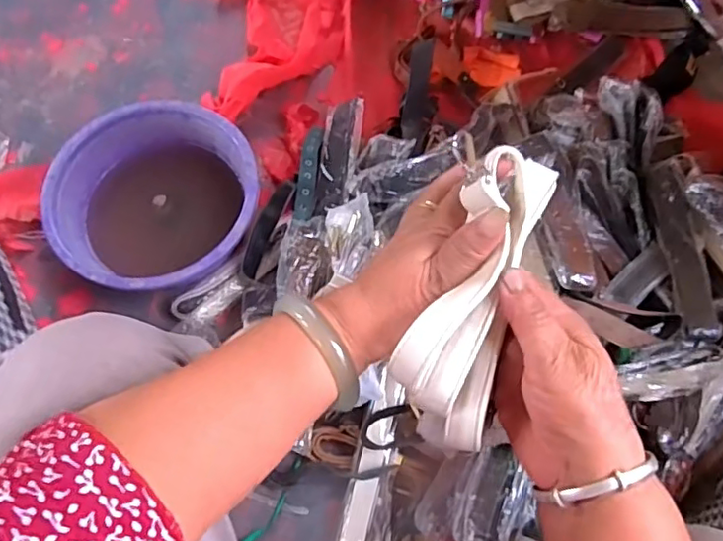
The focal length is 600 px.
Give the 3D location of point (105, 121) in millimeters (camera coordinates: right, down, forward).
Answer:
(-375, -217, 874)

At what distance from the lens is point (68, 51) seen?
3.498ft

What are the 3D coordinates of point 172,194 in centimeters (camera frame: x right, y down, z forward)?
(-29.4, -11.8, 93.1)

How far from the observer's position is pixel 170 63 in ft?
3.48

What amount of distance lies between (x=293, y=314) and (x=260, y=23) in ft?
2.87

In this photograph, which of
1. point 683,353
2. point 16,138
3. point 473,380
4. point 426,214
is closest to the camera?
point 473,380

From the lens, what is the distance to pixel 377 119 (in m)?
1.01

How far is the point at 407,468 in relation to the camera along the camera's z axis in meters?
0.78

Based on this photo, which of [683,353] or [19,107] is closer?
[683,353]

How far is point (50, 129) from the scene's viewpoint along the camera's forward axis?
1.01m

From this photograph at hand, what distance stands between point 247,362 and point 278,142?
723mm

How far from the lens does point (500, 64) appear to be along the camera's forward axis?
1036mm

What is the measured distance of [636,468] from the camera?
0.29 m

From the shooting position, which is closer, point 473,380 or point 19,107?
point 473,380

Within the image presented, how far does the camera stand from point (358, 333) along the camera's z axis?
332 millimetres

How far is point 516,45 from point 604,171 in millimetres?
367

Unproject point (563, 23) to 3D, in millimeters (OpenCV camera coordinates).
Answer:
(346, -424, 1025)

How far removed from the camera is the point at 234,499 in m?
0.31

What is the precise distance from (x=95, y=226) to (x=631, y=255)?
2.500 feet

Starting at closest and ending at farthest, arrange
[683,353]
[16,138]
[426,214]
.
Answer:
[426,214] < [683,353] < [16,138]

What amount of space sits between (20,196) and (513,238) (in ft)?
2.99

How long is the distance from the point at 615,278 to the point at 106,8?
0.99 meters

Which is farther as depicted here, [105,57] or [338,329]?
[105,57]
